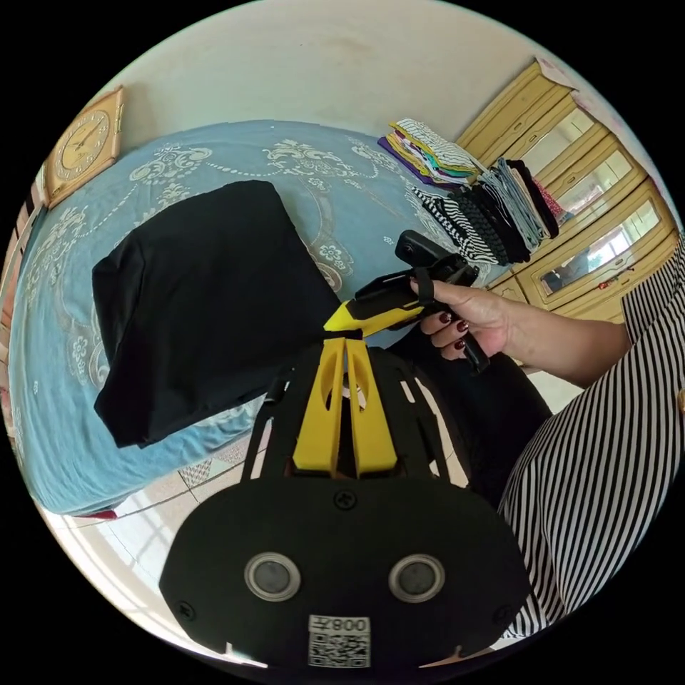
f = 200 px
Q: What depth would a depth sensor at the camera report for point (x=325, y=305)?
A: approximately 26.6 centimetres
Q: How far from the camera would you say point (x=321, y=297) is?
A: approximately 26.8 centimetres
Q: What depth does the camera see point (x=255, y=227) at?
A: approximately 26.9 centimetres
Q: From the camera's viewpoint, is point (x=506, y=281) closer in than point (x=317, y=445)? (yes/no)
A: no
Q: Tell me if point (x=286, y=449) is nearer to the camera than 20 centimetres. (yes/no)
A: yes
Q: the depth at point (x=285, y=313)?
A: approximately 25.0 centimetres
